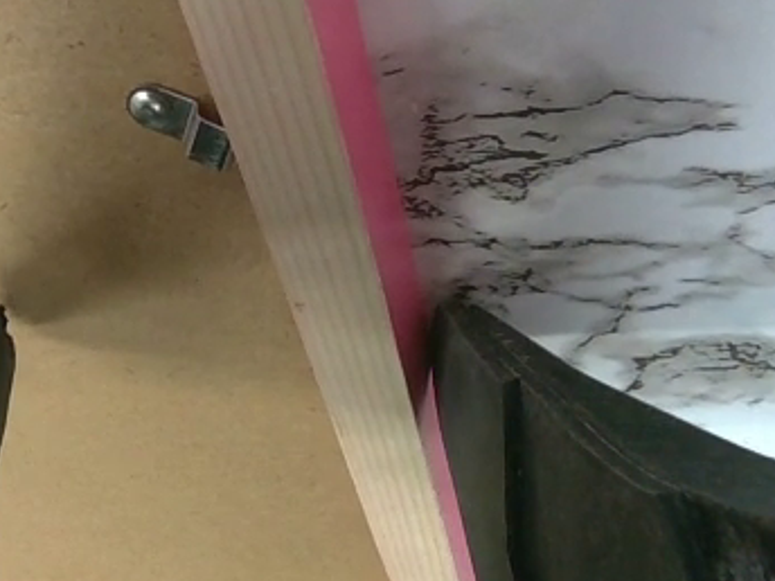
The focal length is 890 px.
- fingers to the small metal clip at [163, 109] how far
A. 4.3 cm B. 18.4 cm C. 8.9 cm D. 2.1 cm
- A
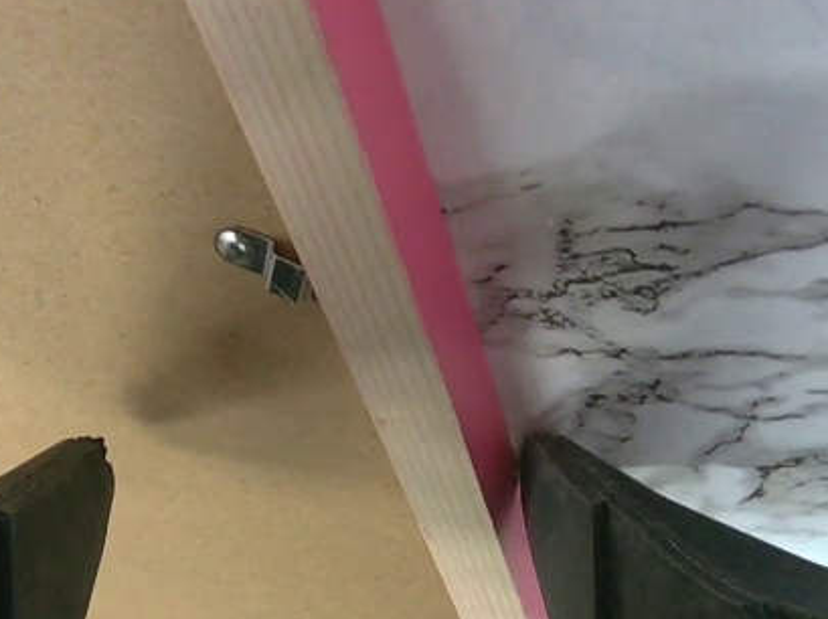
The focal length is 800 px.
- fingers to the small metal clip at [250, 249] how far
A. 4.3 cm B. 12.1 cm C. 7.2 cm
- A
